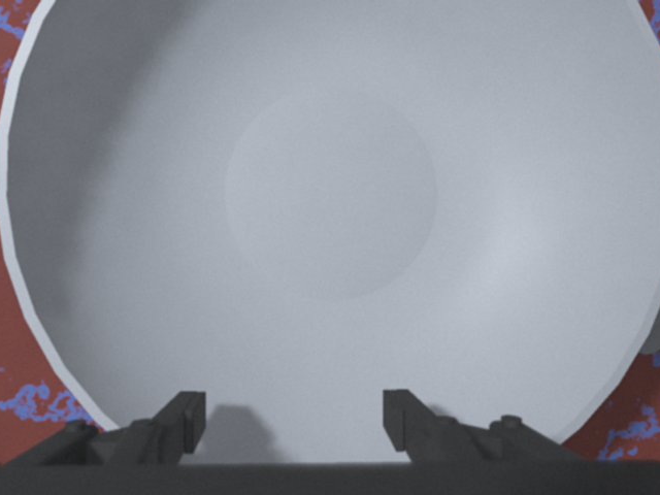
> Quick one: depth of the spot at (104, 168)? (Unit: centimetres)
17.3 centimetres
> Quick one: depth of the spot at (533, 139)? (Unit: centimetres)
19.3 centimetres
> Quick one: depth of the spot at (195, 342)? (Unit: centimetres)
18.2 centimetres
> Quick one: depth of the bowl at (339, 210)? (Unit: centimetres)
19.9 centimetres
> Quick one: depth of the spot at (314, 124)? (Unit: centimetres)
19.7 centimetres
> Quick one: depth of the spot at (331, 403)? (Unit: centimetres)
18.5 centimetres
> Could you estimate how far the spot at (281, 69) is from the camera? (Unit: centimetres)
19.5 centimetres
